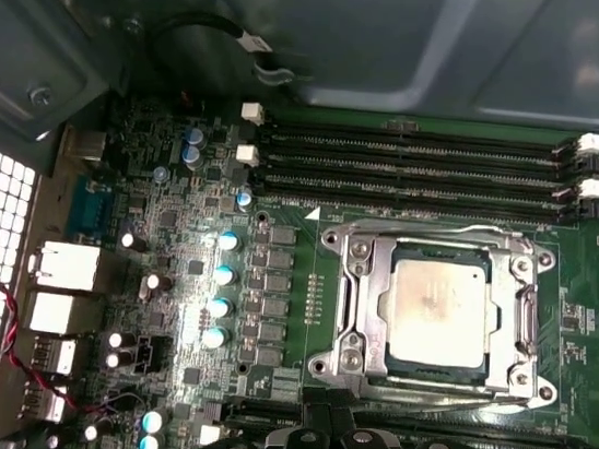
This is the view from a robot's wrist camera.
> What's the distance between the green motherboard seen at x=295, y=285 and the point at x=397, y=308?
(a) 3.1 cm
(b) 4.4 cm
(c) 9.4 cm
(d) 6.5 cm
(b)
> What is the depth value of the green motherboard seen at x=295, y=285?
(a) 19.1 cm
(b) 41.2 cm
(a)
> The point at x=335, y=326 and the point at x=270, y=24: which is further from the camera?
(a) the point at x=270, y=24
(b) the point at x=335, y=326
(b)
> What's the length of the vector from the point at x=335, y=326 to the cpu cover seen at x=360, y=285?
(a) 9.8 cm
(b) 2.0 cm
(c) 4.5 cm
(d) 21.4 cm
(b)
> Does the cpu cover seen at x=360, y=285 appear deeper in the image than the point at x=0, y=182?
(a) Yes
(b) No
(a)
> Taking depth into account, what's the distance between the point at x=138, y=330 and the point at x=269, y=340?
(a) 2.2 cm
(b) 3.6 cm
(c) 5.8 cm
(c)
> The point at x=294, y=272 is how far from the point at x=0, y=182?
(a) 30.0 cm
(b) 11.6 cm
(c) 18.7 cm
(d) 7.2 cm
(b)
